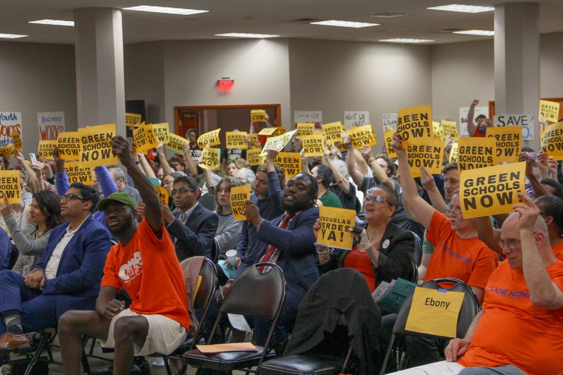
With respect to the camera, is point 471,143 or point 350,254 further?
point 471,143

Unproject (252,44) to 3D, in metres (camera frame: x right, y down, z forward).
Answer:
(-0.61, -2.99, 15.70)

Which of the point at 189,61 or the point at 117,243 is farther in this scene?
the point at 189,61

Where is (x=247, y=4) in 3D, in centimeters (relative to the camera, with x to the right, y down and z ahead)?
(-50, -273, 1121)

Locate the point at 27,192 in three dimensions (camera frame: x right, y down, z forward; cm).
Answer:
(-278, 6, 823)

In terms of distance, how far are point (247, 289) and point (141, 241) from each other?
77 centimetres

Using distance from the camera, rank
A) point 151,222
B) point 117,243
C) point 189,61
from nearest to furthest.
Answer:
point 151,222, point 117,243, point 189,61

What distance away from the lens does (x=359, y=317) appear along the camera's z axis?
427cm

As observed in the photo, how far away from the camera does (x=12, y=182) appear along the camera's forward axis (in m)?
6.66

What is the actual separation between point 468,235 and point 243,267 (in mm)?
1816

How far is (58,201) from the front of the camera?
620 centimetres

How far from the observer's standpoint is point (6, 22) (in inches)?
501

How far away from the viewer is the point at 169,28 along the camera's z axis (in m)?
13.7

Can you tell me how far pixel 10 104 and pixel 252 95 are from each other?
511cm

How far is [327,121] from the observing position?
54.7 feet

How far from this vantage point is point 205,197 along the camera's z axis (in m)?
8.36

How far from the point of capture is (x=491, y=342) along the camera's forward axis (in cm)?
360

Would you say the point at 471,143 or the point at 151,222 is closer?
the point at 151,222

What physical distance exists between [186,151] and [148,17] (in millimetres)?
3480

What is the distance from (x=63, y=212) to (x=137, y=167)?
50.2 inches

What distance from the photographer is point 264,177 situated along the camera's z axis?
6801 mm

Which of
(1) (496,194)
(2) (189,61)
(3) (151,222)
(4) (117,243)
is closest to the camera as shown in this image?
(1) (496,194)

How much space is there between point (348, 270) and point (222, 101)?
11.7m
